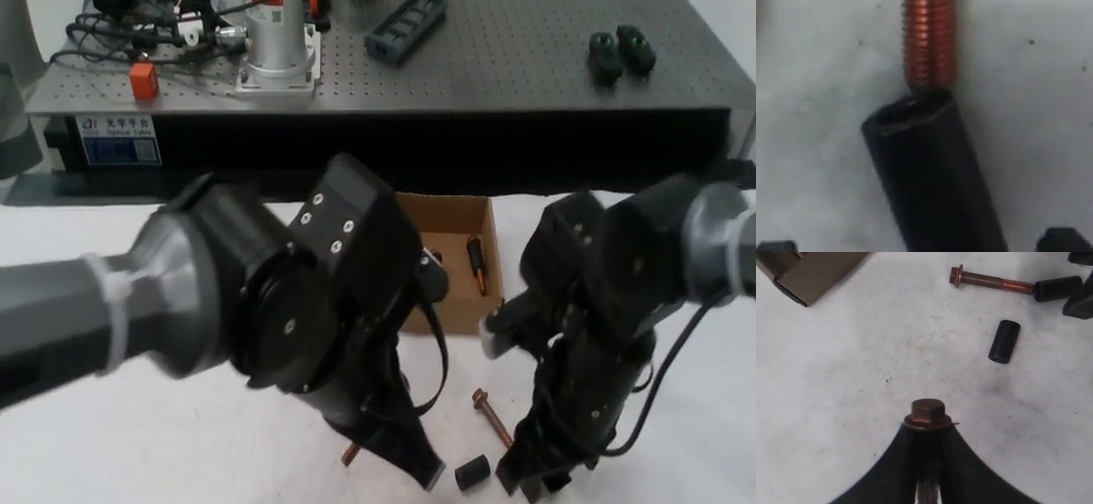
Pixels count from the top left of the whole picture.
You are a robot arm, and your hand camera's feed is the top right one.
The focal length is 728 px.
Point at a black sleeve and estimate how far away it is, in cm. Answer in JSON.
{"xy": [938, 192], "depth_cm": 13.1}
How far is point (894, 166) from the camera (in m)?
0.131
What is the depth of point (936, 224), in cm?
13.2
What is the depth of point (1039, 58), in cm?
14.1
